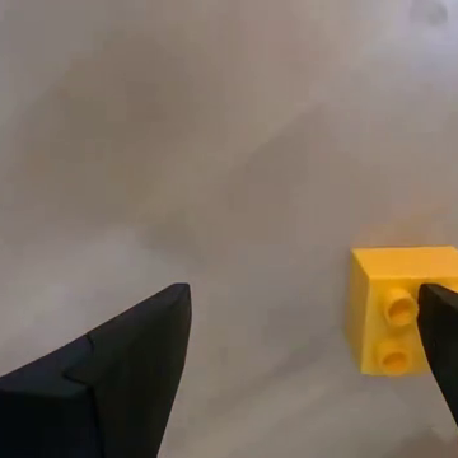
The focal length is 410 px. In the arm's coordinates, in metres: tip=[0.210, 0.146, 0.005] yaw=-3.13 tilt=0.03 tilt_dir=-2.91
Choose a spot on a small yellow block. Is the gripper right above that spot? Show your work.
Small yellow block: pixel (409, 309)
Spot straight below the gripper: (301, 273)
Gap right in the picture ≈ 0.027 m
Gap up in the picture ≈ -0.001 m
Picture right, in the arm's axes = (cos(yaw), sin(yaw)) = (cos(-3.13), sin(-3.13)) = (-1.000, -0.012)
Picture up, in the arm's axes = (-sin(yaw), cos(yaw)) = (0.012, -1.000)
Move = gap right × picture right + gap up × picture up = 0.027 × (-1.000, -0.012) + (-0.001) × (0.012, -1.000) = (-0.027, 0.001) m
Target = tip + move = (0.210, 0.146) + (-0.027, 0.001) = (0.183, 0.147) m
Length of the move = √((-0.027)² + 0.001²) = 0.027 m
Lined up (within 0.02 m)? 0.027 ≥ 0.02, so no
